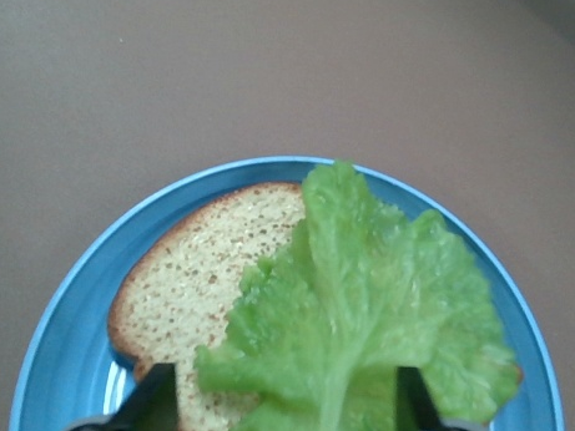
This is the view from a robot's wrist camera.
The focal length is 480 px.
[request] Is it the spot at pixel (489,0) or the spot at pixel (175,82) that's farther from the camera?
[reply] The spot at pixel (489,0)
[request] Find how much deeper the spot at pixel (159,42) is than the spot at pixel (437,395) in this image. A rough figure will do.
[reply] Approx. 12 centimeters
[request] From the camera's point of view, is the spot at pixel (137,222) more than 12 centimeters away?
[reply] Yes
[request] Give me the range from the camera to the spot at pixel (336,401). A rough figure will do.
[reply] Approx. 15 centimeters
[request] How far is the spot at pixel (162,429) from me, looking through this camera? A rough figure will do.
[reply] Approx. 14 centimeters
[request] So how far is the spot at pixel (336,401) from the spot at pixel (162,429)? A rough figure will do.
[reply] Approx. 5 centimeters
